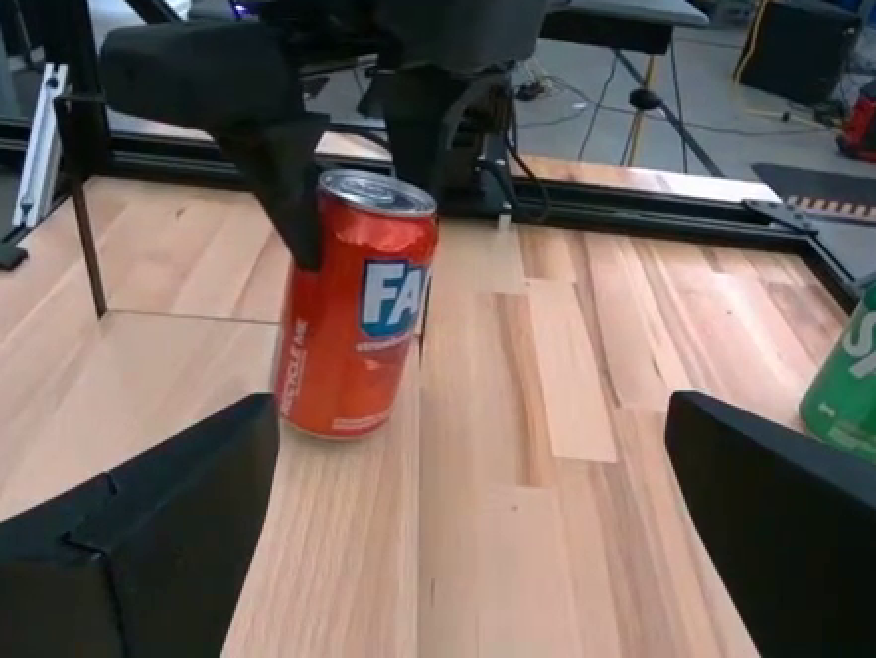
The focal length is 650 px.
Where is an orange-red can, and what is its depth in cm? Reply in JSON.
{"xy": [352, 303], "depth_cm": 28.3}
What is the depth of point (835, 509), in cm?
6.9
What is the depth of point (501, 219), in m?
0.634
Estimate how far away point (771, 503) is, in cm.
8.0
